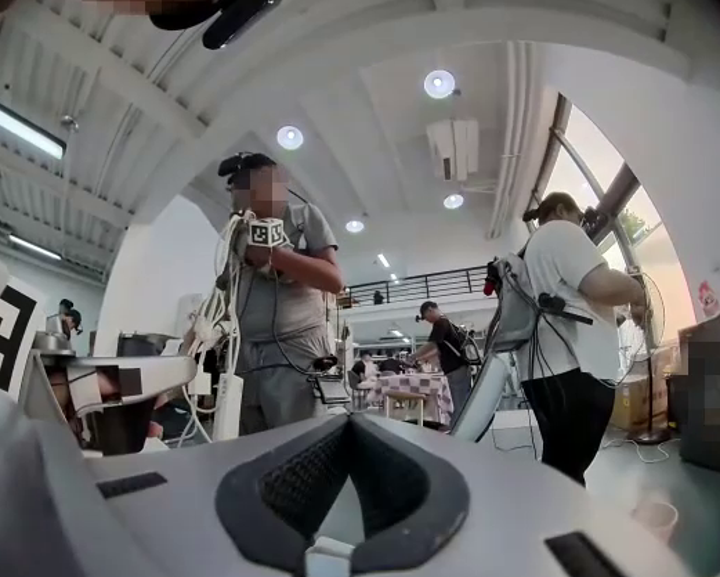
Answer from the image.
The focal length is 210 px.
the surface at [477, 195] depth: 5.654 m
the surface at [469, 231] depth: 6.020 m
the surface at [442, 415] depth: 1.440 m
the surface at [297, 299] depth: 0.735 m
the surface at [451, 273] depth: 5.985 m
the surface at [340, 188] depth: 6.270 m
